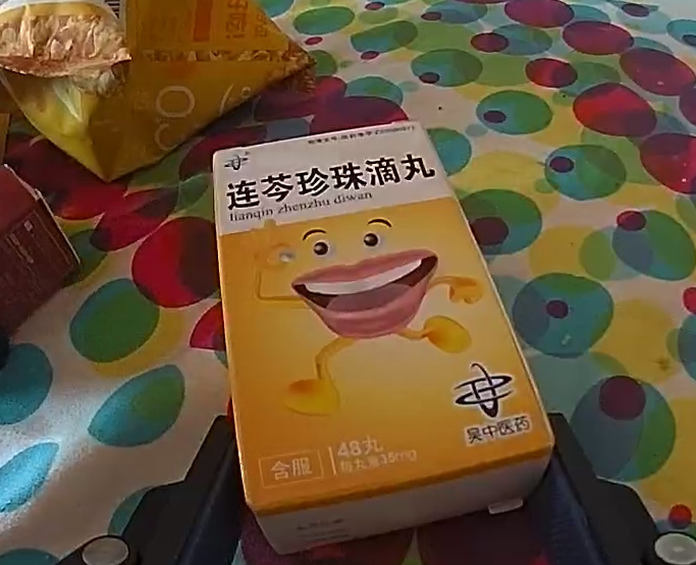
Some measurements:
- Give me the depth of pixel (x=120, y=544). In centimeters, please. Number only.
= 8.0
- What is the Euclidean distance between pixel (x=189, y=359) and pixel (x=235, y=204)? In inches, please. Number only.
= 1.6
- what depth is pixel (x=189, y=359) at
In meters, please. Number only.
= 0.148
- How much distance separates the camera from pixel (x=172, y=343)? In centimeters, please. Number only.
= 15.4
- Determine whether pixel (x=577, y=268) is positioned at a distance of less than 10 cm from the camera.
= no
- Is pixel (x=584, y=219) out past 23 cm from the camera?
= no
